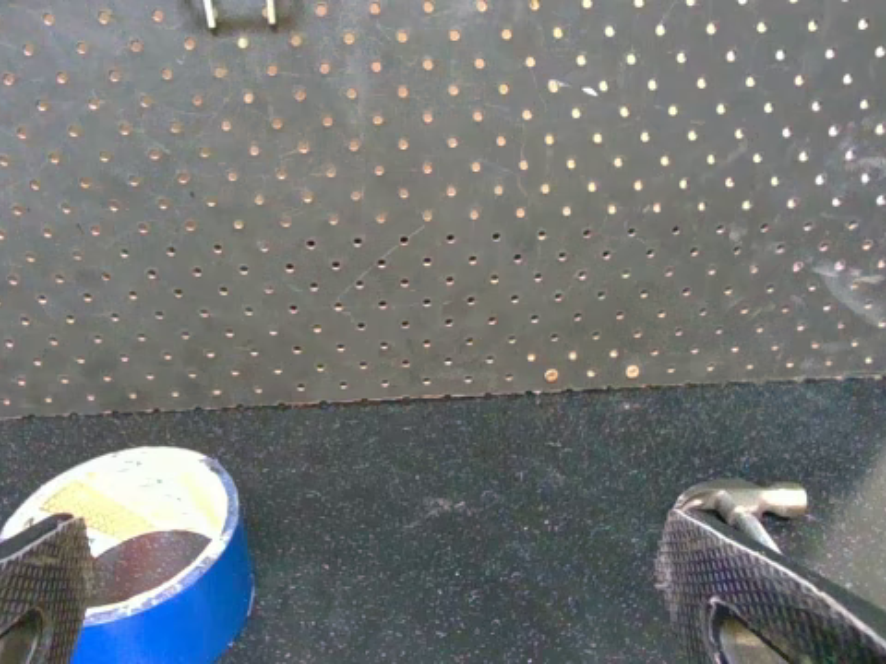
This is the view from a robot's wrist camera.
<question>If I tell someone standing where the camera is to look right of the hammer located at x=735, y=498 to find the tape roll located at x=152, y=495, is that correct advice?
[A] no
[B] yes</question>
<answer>[A] no</answer>
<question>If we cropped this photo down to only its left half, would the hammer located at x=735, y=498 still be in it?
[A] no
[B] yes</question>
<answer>[A] no</answer>
